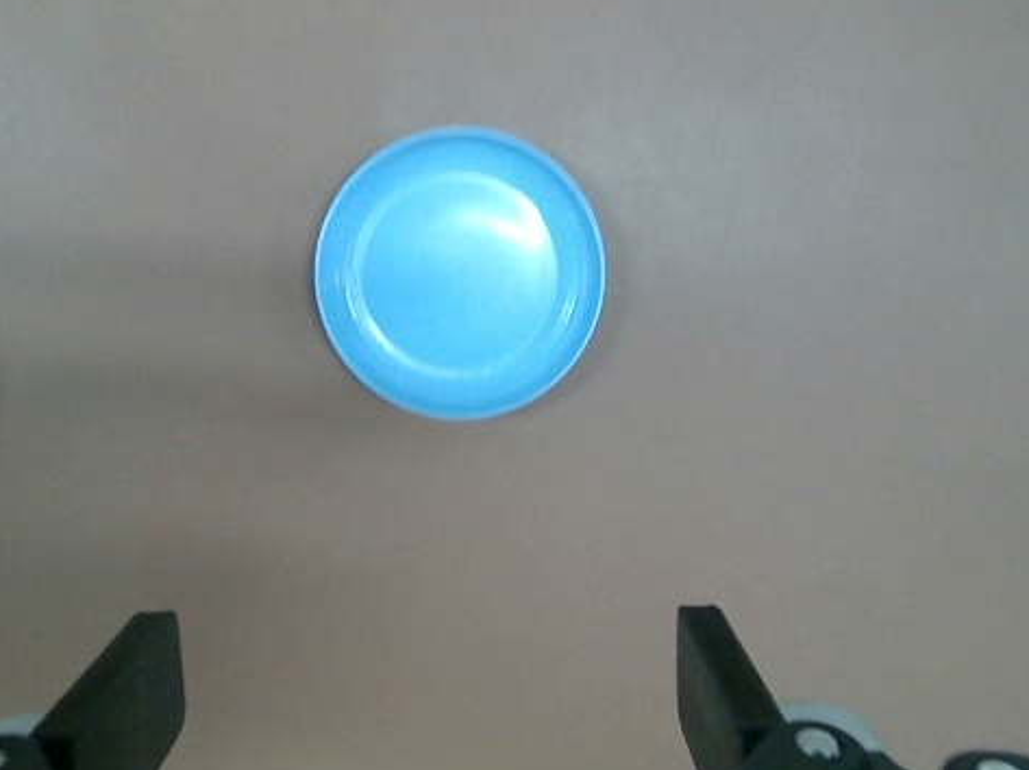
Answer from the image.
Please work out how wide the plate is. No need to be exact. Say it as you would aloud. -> twenty centimetres
